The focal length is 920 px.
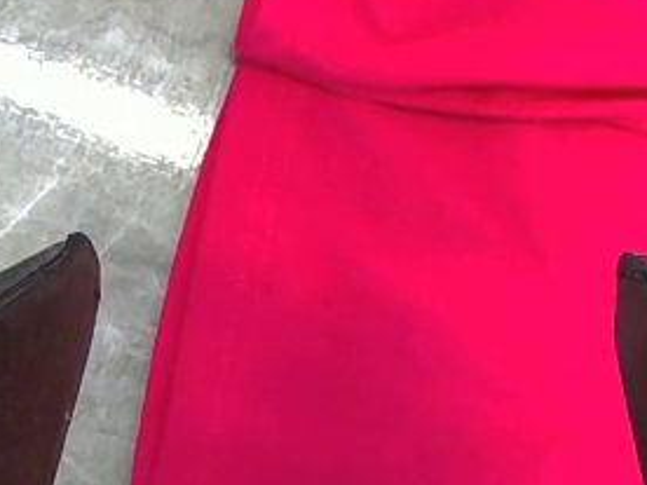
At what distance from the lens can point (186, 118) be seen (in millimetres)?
282

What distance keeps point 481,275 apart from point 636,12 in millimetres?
99

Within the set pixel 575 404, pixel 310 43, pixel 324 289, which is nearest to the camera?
pixel 310 43

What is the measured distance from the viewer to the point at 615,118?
301 millimetres

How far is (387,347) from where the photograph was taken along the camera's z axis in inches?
11.70

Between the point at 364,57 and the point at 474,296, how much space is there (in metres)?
0.087

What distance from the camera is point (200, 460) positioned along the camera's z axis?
11.24 inches

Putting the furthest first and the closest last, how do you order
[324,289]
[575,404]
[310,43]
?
1. [575,404]
2. [324,289]
3. [310,43]

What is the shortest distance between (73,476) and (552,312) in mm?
159

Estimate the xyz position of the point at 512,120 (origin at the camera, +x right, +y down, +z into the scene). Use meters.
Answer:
(0.062, -0.040, 0.297)

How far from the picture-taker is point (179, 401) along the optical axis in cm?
28.3

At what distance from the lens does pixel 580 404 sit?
1.025 feet

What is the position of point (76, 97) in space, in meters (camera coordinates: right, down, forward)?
(-0.073, -0.043, 0.275)

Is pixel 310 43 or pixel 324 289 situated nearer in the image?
pixel 310 43

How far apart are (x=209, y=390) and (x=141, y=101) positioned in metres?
0.089

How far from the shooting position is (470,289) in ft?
0.990

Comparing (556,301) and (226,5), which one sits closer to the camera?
(226,5)

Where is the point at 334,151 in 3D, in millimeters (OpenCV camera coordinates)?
(4, -29, 288)

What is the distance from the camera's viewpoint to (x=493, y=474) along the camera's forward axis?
0.307 metres

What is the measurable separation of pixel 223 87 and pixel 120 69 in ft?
0.102

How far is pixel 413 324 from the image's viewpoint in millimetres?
298

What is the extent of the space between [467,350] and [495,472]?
1.65 inches
